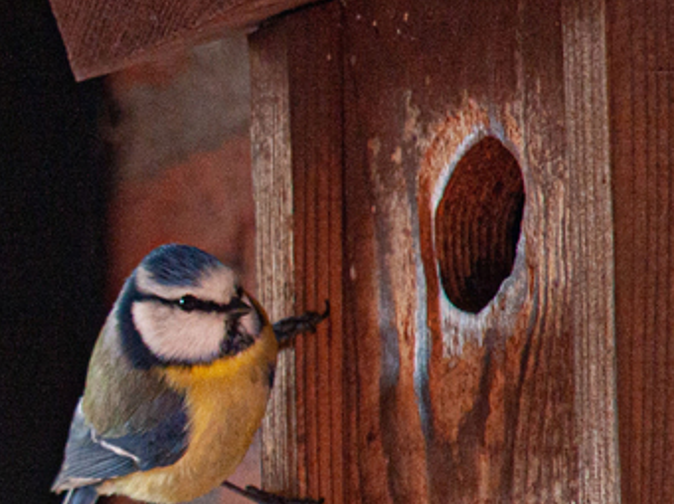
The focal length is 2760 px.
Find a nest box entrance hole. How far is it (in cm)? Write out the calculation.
Position in the image: (479, 224)
Opposite edges: (465, 311), (493, 137)
Span in the image = sqrt((493 - 465)^2 + (311 - 137)^2) = 176 px
Physical span ≈ 3.2 cm
Depth = focal length * physical span / span in the image = 2760 * 3.2 / 176 = 50.2 cm
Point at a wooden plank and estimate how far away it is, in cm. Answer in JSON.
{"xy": [479, 473], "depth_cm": 48.0}
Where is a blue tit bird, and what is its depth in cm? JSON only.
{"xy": [174, 394], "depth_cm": 56.7}
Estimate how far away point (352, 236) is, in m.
0.51
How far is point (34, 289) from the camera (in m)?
0.59
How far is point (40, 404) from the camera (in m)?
0.59
